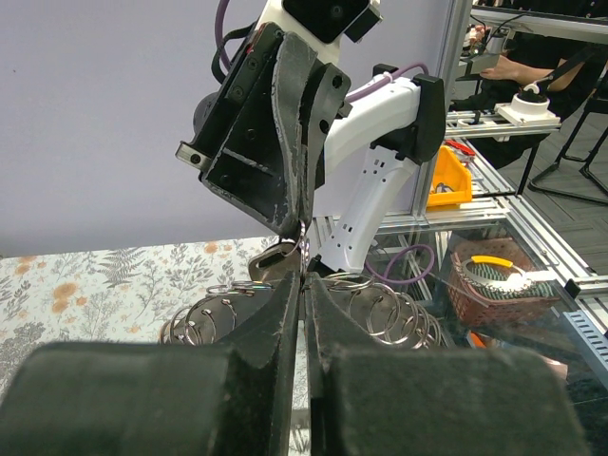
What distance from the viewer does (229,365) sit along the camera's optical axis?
0.037m

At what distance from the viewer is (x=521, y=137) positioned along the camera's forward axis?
1353mm

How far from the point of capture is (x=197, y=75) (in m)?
0.670

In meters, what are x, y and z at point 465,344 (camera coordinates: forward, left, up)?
(0.647, -0.280, -0.196)

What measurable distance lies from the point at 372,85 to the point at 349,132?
0.087 metres

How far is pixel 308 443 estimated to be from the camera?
51.0 cm

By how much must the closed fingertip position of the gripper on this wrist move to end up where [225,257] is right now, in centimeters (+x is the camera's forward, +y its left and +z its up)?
(65.8, 17.3, -3.6)

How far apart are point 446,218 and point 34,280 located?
930 mm

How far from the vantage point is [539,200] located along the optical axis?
94.65 inches

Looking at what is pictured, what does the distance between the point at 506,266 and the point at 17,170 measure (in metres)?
1.032

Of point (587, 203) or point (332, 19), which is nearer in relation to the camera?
point (332, 19)

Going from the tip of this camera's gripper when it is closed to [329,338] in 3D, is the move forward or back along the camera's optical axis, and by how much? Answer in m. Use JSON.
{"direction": "back", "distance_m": 0.068}

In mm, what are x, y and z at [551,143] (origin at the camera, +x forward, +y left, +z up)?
(2964, -1990, 724)

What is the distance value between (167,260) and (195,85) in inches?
14.54

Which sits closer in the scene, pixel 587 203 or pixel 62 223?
pixel 62 223

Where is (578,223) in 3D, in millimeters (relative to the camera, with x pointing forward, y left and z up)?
(2213, -1648, 57)

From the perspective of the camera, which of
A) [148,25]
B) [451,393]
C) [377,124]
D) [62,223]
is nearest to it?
[451,393]

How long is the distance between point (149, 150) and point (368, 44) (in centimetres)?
47.5

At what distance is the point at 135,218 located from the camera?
2.785ft

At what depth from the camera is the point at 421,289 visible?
2.437 feet

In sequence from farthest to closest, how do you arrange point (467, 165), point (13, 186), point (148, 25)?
point (467, 165)
point (13, 186)
point (148, 25)

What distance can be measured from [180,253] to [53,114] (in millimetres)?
359

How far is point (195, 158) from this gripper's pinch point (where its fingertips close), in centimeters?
11.4

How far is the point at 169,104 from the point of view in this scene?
2.287 feet

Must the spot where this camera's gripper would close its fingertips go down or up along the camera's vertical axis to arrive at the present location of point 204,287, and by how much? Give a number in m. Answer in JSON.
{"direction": "down", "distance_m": 0.091}

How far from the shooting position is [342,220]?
0.562 meters

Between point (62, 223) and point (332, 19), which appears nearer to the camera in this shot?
point (332, 19)
